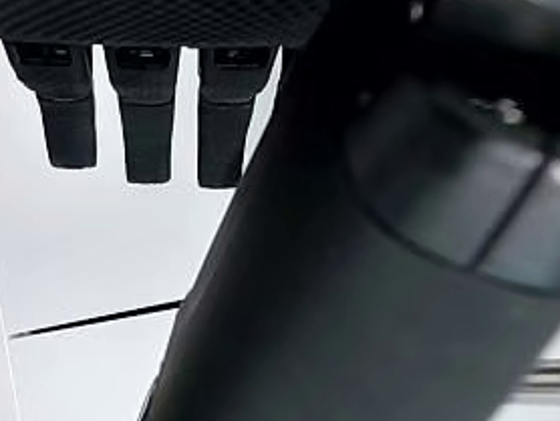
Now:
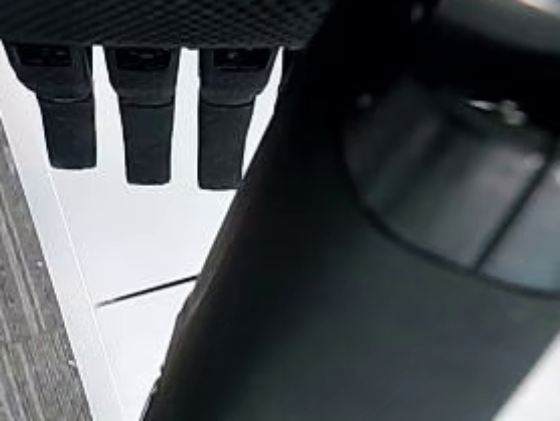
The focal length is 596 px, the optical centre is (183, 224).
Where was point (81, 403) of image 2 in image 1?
out of view
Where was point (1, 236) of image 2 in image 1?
out of view
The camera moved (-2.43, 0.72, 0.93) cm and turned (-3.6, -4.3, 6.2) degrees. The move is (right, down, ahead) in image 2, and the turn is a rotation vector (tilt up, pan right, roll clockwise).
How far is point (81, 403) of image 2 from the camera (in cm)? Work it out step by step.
In image 1: out of view, so can't triangulate
Depth ≈ 62.1 cm
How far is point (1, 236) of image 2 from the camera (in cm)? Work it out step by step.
In image 1: out of view, so can't triangulate
Depth ≈ 61.5 cm
